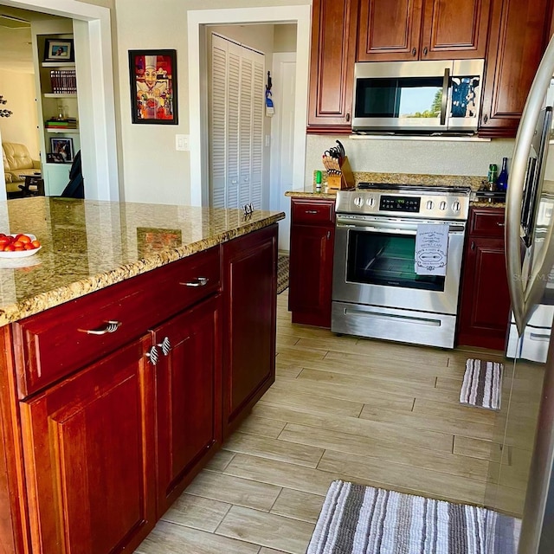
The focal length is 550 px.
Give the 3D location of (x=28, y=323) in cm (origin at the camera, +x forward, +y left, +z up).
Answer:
(105, 48, -9)

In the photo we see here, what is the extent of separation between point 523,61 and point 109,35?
2.96 metres

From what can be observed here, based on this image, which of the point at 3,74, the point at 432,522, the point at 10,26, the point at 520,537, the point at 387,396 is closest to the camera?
the point at 520,537

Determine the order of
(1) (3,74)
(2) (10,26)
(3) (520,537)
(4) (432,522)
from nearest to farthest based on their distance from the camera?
1. (3) (520,537)
2. (4) (432,522)
3. (2) (10,26)
4. (1) (3,74)

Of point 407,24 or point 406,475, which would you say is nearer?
point 406,475

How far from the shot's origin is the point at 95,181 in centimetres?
441

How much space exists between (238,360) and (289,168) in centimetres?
427

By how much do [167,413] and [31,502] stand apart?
1.76 ft

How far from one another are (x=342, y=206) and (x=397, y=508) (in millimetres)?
1961

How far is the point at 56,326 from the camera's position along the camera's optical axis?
1.13 meters

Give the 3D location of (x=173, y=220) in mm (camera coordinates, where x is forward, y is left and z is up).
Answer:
(2119, 400, 219)

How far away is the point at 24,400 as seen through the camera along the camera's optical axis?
1062 mm

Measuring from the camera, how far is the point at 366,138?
393 centimetres

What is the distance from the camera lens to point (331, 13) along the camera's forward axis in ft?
11.4

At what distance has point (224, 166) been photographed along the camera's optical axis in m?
5.08

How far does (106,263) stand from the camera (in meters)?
1.36

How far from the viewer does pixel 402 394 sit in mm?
2797

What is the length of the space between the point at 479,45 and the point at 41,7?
2.81 metres

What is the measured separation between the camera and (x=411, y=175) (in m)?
3.89

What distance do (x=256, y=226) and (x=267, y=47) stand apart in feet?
13.9

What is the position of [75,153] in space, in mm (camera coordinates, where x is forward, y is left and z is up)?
(5379, 1976, 1211)

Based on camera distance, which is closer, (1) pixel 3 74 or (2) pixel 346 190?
(2) pixel 346 190

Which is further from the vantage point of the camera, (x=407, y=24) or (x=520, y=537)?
(x=407, y=24)
